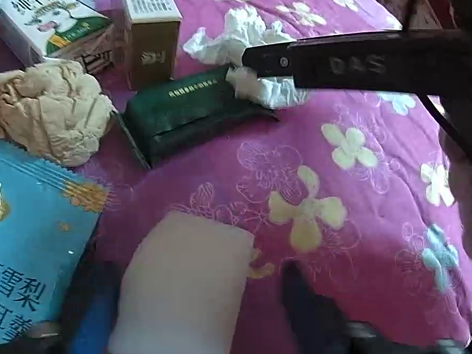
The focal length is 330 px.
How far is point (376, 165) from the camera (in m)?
0.183
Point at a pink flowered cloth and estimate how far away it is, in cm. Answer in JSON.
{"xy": [340, 186], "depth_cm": 17.1}
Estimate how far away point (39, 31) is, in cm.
15.2
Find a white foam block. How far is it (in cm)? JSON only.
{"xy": [187, 273], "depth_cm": 10.7}
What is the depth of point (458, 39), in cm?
6.6
